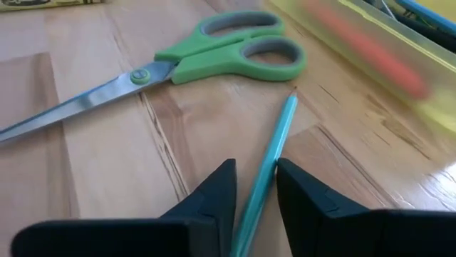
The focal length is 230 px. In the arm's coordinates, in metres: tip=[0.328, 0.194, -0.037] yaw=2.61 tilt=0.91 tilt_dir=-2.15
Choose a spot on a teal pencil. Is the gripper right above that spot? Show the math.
Teal pencil: at (274, 145)
Going straight down, the gripper lands at: (254, 168)
Error right in the image: about 0.010 m
Error up in the image: about 0.009 m
Image right, in the arm's axes = (cos(yaw), sin(yaw)) = (cos(2.61), sin(2.61)) = (-0.862, 0.507)
Image up, in the arm's axes = (-sin(yaw), cos(yaw)) = (-0.507, -0.862)
Move = error right * image right + error up * image up = 0.010 * (-0.862, 0.507) + 0.009 * (-0.507, -0.862) = (-0.013, -0.003) m
Target = tip + move = (0.328, 0.194) + (-0.013, -0.003) = (0.315, 0.191) m
Length of the move = sqrt((-0.013)^2 + (-0.003)^2) = 0.013 m
Lined up (within 0.02 m)? 0.013 < 0.02, so yes
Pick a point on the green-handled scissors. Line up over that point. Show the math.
Green-handled scissors: at (213, 58)
Going straight down, the gripper lands at: (254, 168)
Error right in the image: about -0.023 m
Error up in the image: about 0.068 m
Image right, in the arm's axes = (cos(yaw), sin(yaw)) = (cos(2.61), sin(2.61)) = (-0.862, 0.507)
Image up, in the arm's axes = (-sin(yaw), cos(yaw)) = (-0.507, -0.862)
Move = error right * image right + error up * image up = -0.023 * (-0.862, 0.507) + 0.068 * (-0.507, -0.862) = (-0.015, -0.070) m
Target = tip + move = (0.328, 0.194) + (-0.015, -0.070) = (0.313, 0.124) m
Length of the move = sqrt((-0.015)^2 + (-0.070)^2) = 0.072 m
Lined up to begin with (within 0.02 m)? 0.072 >= 0.02, so no
